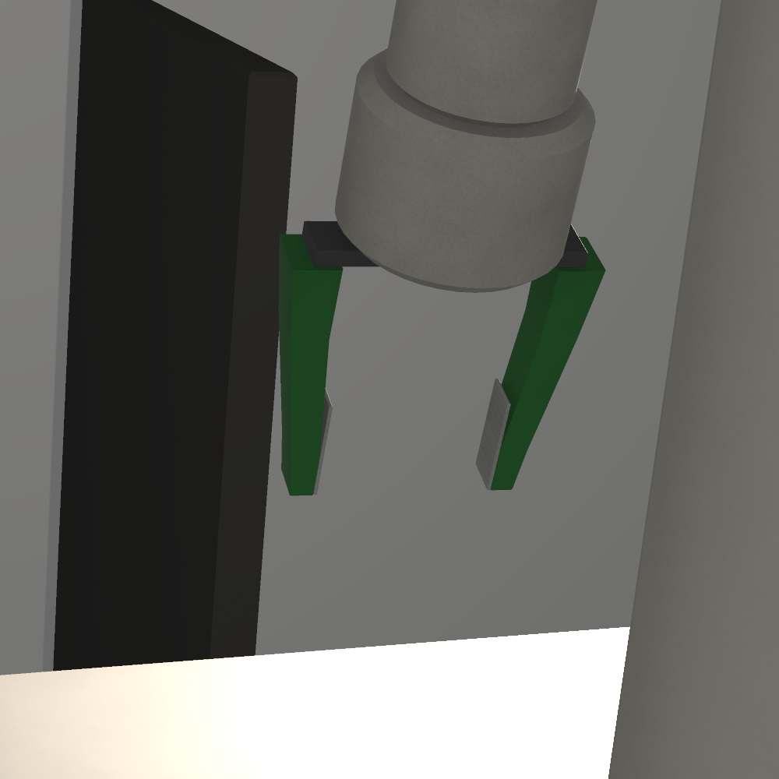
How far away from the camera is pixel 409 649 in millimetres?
1180

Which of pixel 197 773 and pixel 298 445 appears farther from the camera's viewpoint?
pixel 197 773

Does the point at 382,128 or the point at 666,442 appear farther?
the point at 382,128

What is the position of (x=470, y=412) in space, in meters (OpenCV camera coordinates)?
(0.123, 0.035, 3.184)

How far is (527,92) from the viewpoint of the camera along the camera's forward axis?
1.948 feet

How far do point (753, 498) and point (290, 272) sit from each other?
1.217 ft

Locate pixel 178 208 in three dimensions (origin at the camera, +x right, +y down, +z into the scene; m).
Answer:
(-0.232, -0.199, 2.311)

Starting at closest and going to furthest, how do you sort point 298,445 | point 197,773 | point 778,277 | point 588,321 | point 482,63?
point 778,277 < point 482,63 < point 298,445 < point 197,773 < point 588,321

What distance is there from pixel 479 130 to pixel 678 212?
8.699ft

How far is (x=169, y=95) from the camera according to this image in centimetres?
233.1

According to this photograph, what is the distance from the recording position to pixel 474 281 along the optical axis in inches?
24.38

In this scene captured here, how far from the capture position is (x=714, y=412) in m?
0.280

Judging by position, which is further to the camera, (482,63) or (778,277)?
(482,63)

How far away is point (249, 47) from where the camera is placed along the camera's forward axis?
2889mm

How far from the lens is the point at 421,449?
317.3 cm

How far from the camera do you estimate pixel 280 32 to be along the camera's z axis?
289.8 cm

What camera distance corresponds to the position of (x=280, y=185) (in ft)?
6.928

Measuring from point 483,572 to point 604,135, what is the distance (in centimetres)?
70.2

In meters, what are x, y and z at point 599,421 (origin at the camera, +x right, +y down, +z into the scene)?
(0.326, 0.049, 3.271)

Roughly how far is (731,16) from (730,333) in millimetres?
41

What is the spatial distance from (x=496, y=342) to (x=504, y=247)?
8.376 ft

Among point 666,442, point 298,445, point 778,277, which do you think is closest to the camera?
point 778,277

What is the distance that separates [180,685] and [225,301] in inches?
42.43
